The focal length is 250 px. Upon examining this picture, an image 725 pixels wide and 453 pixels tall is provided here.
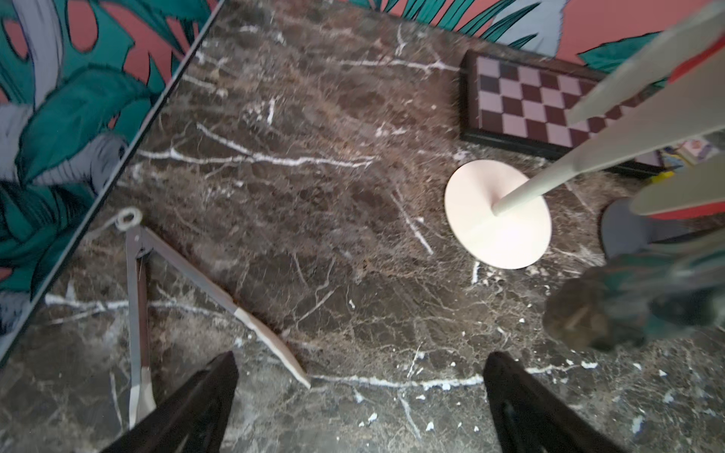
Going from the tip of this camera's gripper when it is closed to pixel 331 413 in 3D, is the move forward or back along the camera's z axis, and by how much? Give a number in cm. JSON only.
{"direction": "forward", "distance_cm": 13.8}

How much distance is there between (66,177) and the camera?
28.1cm

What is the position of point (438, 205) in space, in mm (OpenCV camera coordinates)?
(104, -17, 321)

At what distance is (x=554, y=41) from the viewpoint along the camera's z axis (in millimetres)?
461

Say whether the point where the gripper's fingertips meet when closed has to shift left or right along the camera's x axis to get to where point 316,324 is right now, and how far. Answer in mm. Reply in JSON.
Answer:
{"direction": "left", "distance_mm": 40}

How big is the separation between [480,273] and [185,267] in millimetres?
316

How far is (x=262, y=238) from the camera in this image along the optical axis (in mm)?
283

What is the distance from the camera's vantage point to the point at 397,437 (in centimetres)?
23.2

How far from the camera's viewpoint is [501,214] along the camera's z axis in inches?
12.34

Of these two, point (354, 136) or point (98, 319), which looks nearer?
point (98, 319)

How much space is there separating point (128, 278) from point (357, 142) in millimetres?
281

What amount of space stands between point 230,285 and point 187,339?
0.057m

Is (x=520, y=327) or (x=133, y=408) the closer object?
(x=133, y=408)

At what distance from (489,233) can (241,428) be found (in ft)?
1.047

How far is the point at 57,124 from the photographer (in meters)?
0.262

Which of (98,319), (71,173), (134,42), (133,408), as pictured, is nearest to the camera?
(133,408)

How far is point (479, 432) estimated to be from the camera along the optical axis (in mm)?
240

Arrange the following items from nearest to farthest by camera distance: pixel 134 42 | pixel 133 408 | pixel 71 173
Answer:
pixel 133 408, pixel 71 173, pixel 134 42

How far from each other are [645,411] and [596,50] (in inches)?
21.07

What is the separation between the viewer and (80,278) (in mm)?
251

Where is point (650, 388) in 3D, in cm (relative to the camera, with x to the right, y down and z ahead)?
(31.6, 17.0, 27.2)

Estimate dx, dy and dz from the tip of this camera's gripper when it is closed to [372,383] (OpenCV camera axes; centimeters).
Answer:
(1.6, 9.8, 15.0)

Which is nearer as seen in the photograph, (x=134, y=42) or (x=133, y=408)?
(x=133, y=408)

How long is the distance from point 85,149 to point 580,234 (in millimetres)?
615

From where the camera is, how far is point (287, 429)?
0.226m

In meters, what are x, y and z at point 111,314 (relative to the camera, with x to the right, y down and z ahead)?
(-0.235, 0.085, 0.243)

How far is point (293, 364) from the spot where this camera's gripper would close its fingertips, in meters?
0.149
